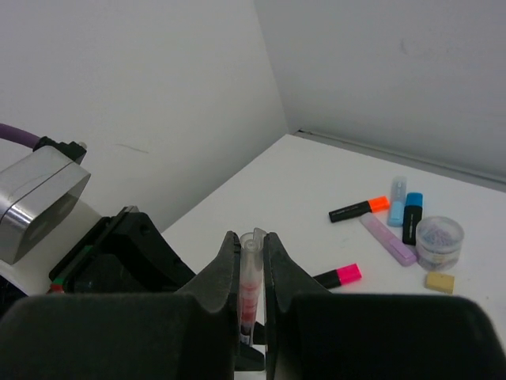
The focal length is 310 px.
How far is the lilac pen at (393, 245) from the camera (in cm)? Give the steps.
Physical size ≈ 11.9 cm
Endpoints: (362, 214), (412, 264)
Apparent size = √((412 - 362)² + (264 - 214)²) = 71 px
Depth = focal length · physical size / apparent size = 310 · 11.9 / 71 = 52.0 cm
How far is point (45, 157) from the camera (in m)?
0.139
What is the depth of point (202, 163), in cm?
81.7
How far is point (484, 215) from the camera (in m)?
0.482
